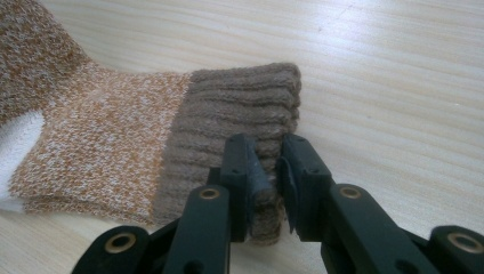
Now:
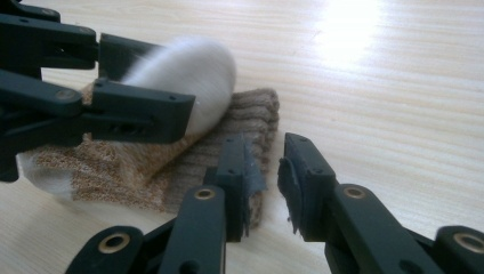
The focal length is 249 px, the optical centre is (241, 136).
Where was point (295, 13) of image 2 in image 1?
out of view
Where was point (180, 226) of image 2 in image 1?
on the gripper
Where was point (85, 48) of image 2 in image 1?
moved
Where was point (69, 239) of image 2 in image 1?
[27, 257]
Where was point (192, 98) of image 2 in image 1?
moved
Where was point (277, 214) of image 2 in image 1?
hidden
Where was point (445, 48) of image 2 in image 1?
out of view
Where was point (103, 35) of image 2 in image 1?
moved
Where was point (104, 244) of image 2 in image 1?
on the gripper
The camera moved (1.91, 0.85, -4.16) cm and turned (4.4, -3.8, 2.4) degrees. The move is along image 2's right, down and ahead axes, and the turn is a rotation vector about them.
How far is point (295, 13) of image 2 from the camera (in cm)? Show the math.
In image 1: out of view, so can't triangulate
Depth ~ 25.7 cm
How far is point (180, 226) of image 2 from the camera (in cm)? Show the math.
In image 1: it moves with the camera, so can't triangulate
Depth ~ 5.5 cm
